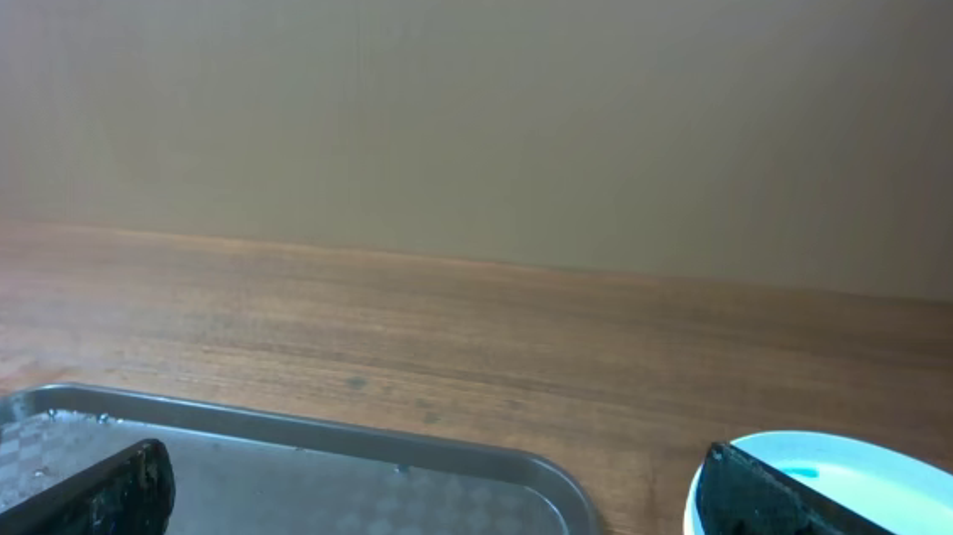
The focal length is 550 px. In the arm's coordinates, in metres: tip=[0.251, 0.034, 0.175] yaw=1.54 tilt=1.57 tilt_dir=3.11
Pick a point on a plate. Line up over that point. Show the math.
Plate: at (898, 490)
Going straight down, the gripper lands: below the image
Offset right in the image ≈ 0.266 m
Offset up in the image ≈ 0.160 m
Image right, in the arm's axes = (cos(yaw), sin(yaw)) = (cos(1.54), sin(1.54)) = (0.031, 1.000)
Image up, in the arm's axes = (-sin(yaw), cos(yaw)) = (-1.000, 0.031)
Move = offset right × image right + offset up × image up = 0.266 × (0.031, 1.000) + 0.160 × (-1.000, 0.031) = (-0.152, 0.271) m
New position = tip + move = (0.251, 0.034) + (-0.152, 0.271) = (0.099, 0.305) m
Length of the move = √((-0.152)² + 0.271²) = 0.311 m
Lined up before moving (within 0.02 m)? 0.311 ≥ 0.02, so no
